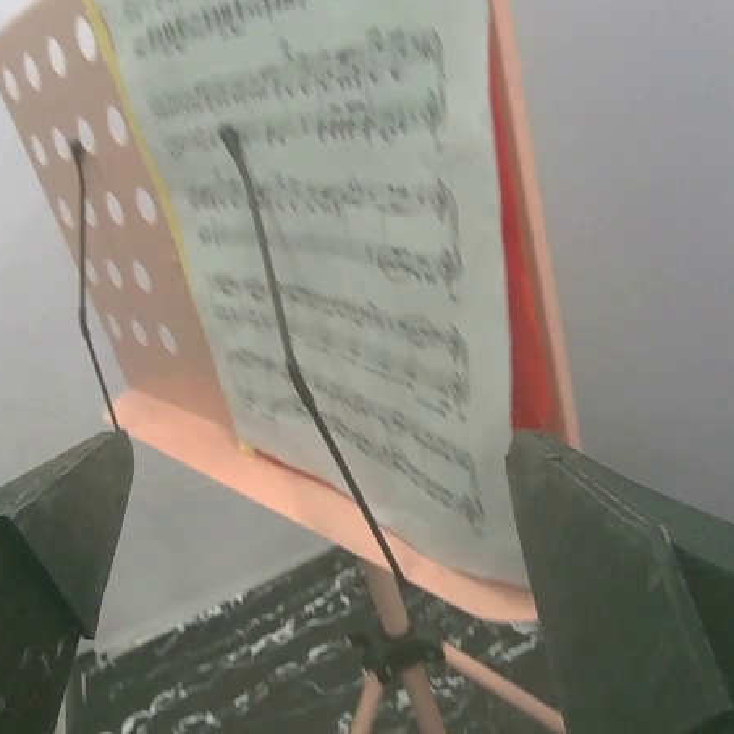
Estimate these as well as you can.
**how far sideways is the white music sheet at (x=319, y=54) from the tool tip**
Looks like 0.1 centimetres right.

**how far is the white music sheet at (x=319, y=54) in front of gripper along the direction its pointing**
Approx. 13.8 centimetres.

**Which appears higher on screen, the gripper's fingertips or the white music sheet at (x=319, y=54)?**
The white music sheet at (x=319, y=54) is higher in the picture.

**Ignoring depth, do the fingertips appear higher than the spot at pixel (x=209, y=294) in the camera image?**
No.

